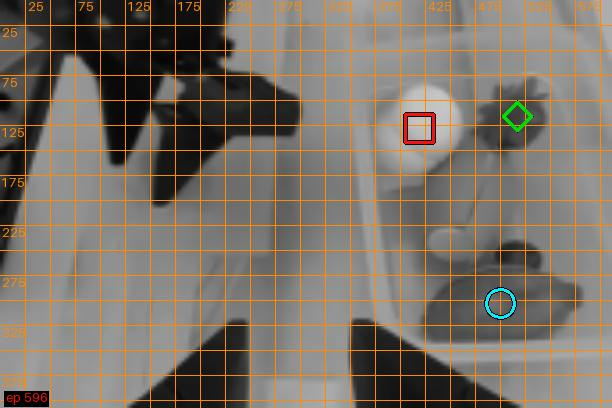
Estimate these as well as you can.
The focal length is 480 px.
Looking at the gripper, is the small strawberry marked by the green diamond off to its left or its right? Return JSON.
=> {"answer": "right"}
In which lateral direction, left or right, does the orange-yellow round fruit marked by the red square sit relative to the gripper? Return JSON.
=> {"answer": "right"}
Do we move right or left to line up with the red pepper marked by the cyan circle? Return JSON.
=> {"answer": "right"}
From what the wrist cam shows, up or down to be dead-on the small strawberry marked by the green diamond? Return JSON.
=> {"answer": "up"}
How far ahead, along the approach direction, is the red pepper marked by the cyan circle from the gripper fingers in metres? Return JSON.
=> {"answer_m": 0.113}
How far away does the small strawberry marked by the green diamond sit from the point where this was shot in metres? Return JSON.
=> {"answer_m": 0.263}
